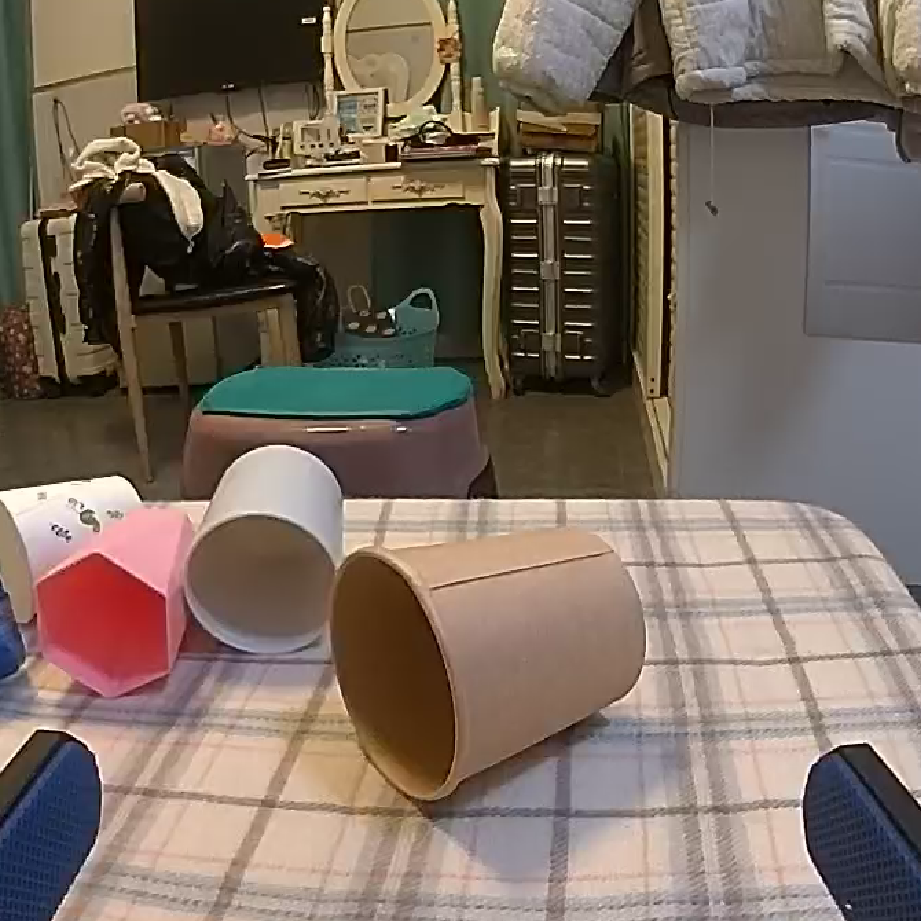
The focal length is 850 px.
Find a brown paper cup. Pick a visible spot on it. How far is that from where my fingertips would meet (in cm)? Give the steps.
Where the fingertips would meet: at (463, 730), depth ≈ 12.9 cm
Brown paper cup: at (468, 650), depth ≈ 25.8 cm
Forward = object depth - fingertip depth = 25.8 - 12.9 = 12.9 cm
Right of the fingertips ≈ 0.3 cm
Down from the fingertips ≈ 1.1 cm
Total distance = √(forward² + right² + down²) = √(12.9² + 0.3² + 1.1²) = 13.0 cm
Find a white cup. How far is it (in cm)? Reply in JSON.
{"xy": [268, 538], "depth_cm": 36.1}
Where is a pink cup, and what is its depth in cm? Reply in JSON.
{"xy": [109, 606], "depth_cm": 33.5}
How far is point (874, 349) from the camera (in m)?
1.21
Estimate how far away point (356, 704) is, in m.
0.32
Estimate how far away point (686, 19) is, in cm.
88.2
